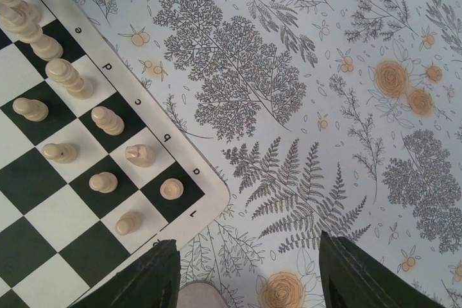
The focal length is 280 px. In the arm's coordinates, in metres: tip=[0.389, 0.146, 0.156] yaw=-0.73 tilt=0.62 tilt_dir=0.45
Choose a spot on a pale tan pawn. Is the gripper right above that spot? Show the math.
Pale tan pawn: pixel (30, 108)
Spot straight below the gripper: (213, 217)
Offset right in the image ≈ -0.134 m
Offset up in the image ≈ 0.081 m
Image right, in the arm's axes = (cos(yaw), sin(yaw)) = (cos(-0.73), sin(-0.73)) = (0.745, -0.667)
Image up, in the arm's axes = (-sin(yaw), cos(yaw)) = (0.667, 0.745)
Move = offset right · image right + offset up · image up = -0.134 · (0.745, -0.667) + 0.081 · (0.667, 0.745) = (-0.046, 0.150) m
New position = tip + move = (0.389, 0.146) + (-0.046, 0.150) = (0.343, 0.296) m
Distance to move = √((-0.046)² + 0.150²) = 0.157 m
Lined up (within 0.02 m)? 0.157 ≥ 0.02, so no
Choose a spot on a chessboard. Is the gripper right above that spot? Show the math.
Chessboard: pixel (53, 249)
Spot straight below the gripper: (213, 217)
Offset right in the image ≈ -0.120 m
Offset up in the image ≈ -0.022 m
Image right, in the arm's axes = (cos(yaw), sin(yaw)) = (cos(-0.73), sin(-0.73)) = (0.745, -0.667)
Image up, in the arm's axes = (-sin(yaw), cos(yaw)) = (0.667, 0.745)
Move = offset right · image right + offset up · image up = -0.120 · (0.745, -0.667) + (-0.022) · (0.667, 0.745) = (-0.104, 0.064) m
New position = tip + move = (0.389, 0.146) + (-0.104, 0.064) = (0.285, 0.210) m
Distance to move = √((-0.104)² + 0.064²) = 0.122 m
Lined up (within 0.02 m)? 0.122 ≥ 0.02, so no
